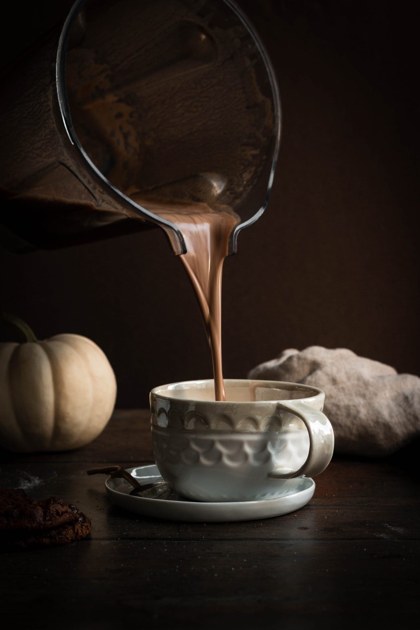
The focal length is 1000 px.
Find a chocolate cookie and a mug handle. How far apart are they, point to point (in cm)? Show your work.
Chocolate cookie: at (50, 535), depth ~ 65.6 cm
Mug handle: at (315, 441), depth ~ 66.6 cm
Gap in the image plane ~ 18.5 cm
Depth gap = 66.6 - 65.6 = 1.0 cm
Straight-line distance = sqrt(gap in the image plane**2 + depth gap**2) = sqrt(18.5**2 + 1.0**2) = 18.5 cm
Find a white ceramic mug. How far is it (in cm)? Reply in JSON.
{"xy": [238, 438], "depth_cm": 68.6}
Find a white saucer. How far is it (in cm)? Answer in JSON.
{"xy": [199, 508], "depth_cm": 69.0}
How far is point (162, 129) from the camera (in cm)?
95.2
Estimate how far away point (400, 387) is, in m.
0.919
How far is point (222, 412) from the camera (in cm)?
68.7
